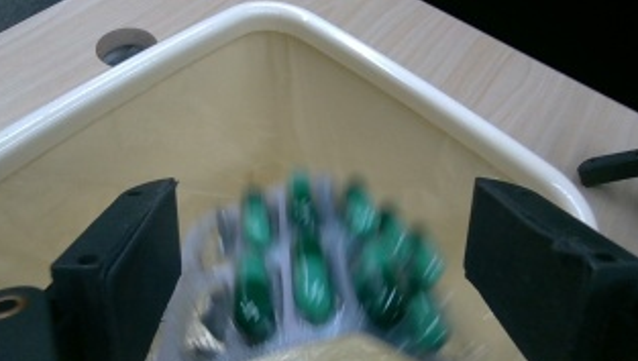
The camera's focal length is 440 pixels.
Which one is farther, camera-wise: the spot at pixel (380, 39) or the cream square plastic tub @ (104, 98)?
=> the spot at pixel (380, 39)
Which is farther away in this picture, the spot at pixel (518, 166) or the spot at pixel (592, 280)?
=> the spot at pixel (518, 166)
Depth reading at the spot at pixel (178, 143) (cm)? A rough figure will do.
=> 19 centimetres
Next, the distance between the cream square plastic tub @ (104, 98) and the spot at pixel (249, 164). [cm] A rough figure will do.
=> 11 centimetres
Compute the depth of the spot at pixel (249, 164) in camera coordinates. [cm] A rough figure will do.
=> 25 centimetres
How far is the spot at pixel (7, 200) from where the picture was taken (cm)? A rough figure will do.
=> 12 centimetres
